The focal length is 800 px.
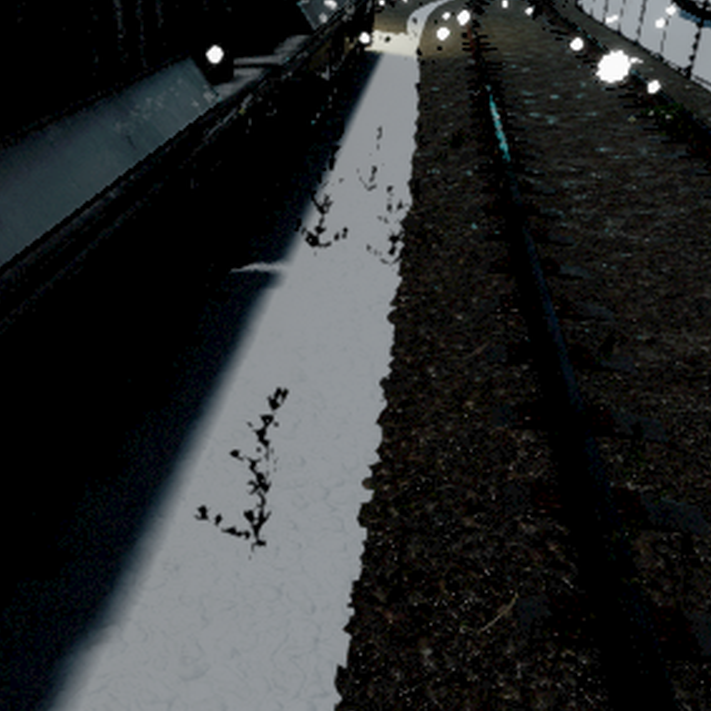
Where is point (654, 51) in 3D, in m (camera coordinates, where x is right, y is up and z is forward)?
(5.73, 5.99, 18.05)

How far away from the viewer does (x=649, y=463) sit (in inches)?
158

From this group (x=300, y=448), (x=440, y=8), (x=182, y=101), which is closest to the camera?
(x=182, y=101)

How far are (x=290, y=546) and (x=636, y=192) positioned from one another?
6033 millimetres

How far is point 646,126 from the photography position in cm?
1065

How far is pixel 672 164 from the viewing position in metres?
9.08

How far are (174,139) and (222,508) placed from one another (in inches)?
63.4

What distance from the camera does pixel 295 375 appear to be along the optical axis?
4.64 metres

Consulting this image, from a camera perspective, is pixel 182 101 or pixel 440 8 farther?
pixel 440 8

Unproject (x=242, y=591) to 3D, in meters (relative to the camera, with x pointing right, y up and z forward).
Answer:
(-0.45, -0.93, 3.07)

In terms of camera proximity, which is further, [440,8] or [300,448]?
[440,8]

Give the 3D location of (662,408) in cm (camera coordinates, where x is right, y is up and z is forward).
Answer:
(153, -29, 450)

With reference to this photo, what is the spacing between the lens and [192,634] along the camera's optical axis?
2798 millimetres

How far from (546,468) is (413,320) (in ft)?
6.22

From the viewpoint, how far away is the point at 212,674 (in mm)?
2665

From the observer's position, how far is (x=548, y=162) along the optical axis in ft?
30.2

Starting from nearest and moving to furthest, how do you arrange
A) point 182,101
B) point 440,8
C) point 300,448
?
point 182,101 → point 300,448 → point 440,8

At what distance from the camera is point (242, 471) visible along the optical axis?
12.3 feet

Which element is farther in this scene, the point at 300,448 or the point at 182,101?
the point at 300,448

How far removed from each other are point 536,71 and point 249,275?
10.6 meters

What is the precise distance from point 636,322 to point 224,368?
2.63 metres

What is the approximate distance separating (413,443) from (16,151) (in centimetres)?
249

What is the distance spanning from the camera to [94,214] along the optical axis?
253 centimetres
